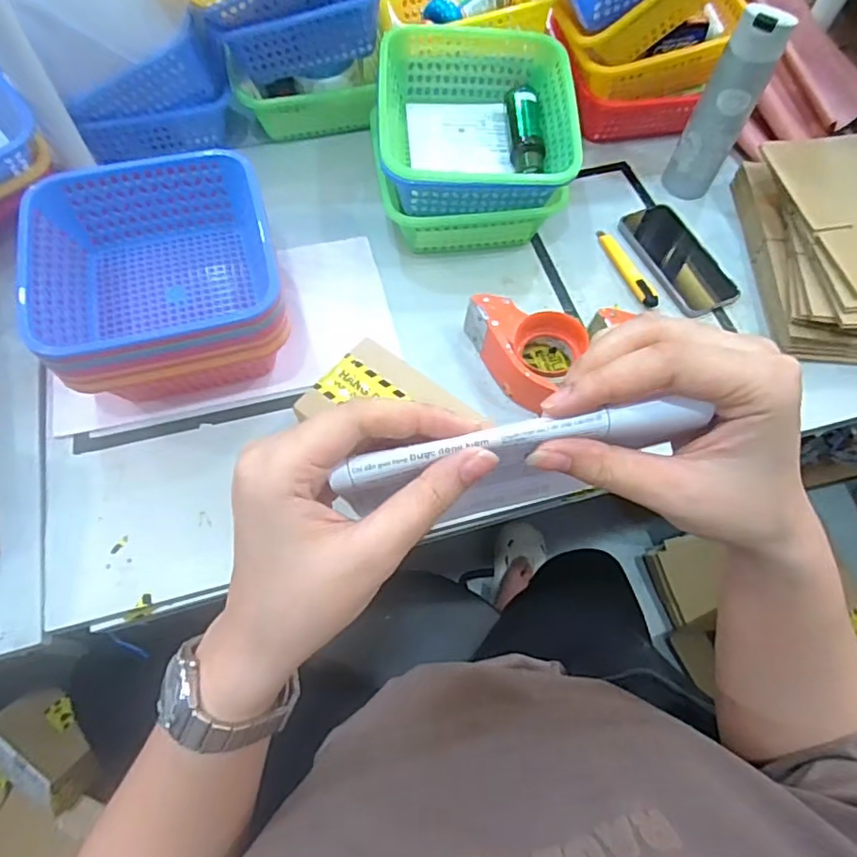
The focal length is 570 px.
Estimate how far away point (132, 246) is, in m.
0.534
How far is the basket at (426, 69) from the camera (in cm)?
68.1
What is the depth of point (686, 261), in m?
0.734
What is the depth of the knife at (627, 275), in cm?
72.3
